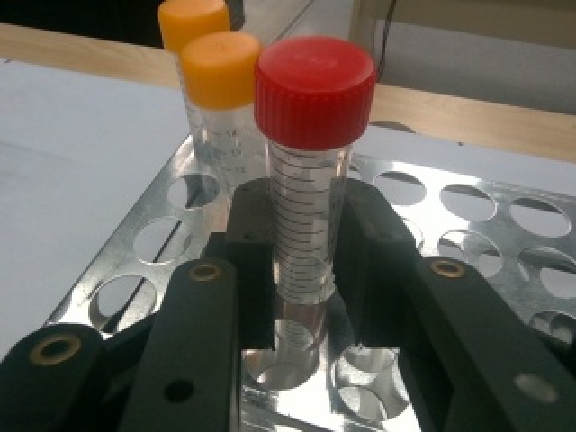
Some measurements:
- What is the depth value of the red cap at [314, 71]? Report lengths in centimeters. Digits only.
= 6.1
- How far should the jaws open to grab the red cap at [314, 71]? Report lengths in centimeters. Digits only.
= 1.9
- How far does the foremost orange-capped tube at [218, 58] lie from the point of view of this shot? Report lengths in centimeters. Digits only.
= 9.1
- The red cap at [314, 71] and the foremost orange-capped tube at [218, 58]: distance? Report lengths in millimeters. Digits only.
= 38
